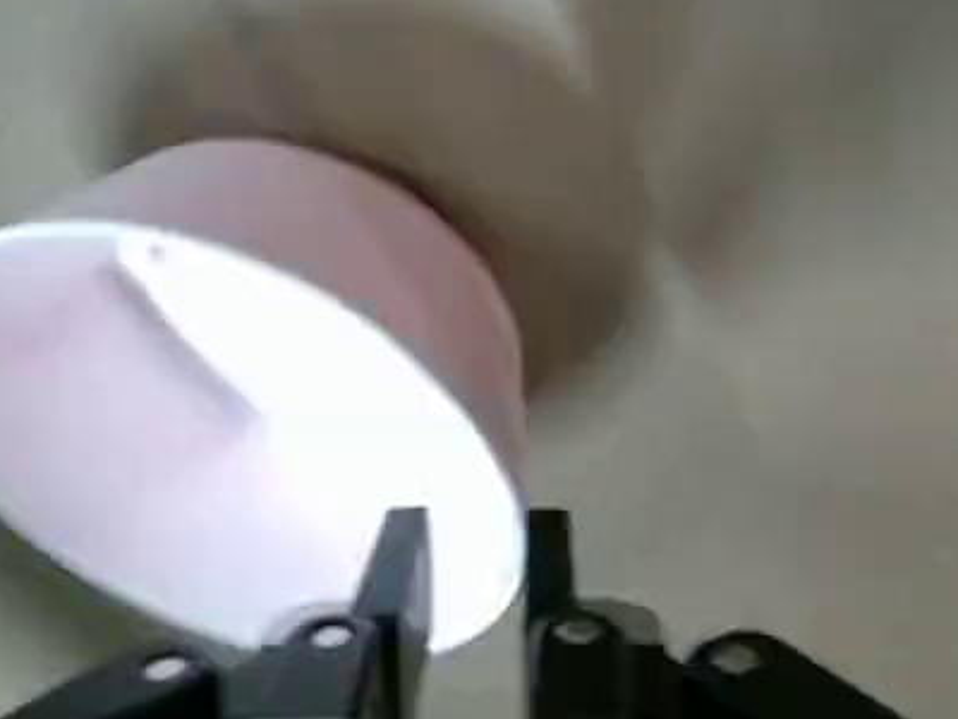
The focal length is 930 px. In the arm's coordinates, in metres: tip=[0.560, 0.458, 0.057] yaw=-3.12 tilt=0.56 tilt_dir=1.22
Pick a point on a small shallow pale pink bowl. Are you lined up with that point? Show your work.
Small shallow pale pink bowl: at (190, 377)
Going straight down, the gripper lands at: (547, 339)
Gap right in the image ~ -0.084 m
Gap up in the image ~ -0.022 m
Image right, in the arm's axes = (cos(yaw), sin(yaw)) = (cos(-3.12), sin(-3.12)) = (-1.000, -0.022)
Image up, in the arm's axes = (-sin(yaw), cos(yaw)) = (0.022, -1.000)
Move = gap right * image right + gap up * image up = -0.084 * (-1.000, -0.022) + (-0.022) * (0.022, -1.000) = (0.084, 0.024) m
Target = tip + move = (0.560, 0.458) + (0.084, 0.024) = (0.644, 0.482) m
Distance to move = sqrt(0.084**2 + 0.024**2) = 0.087 m
Lined up (within 0.02 m)? 0.087 >= 0.02, so no
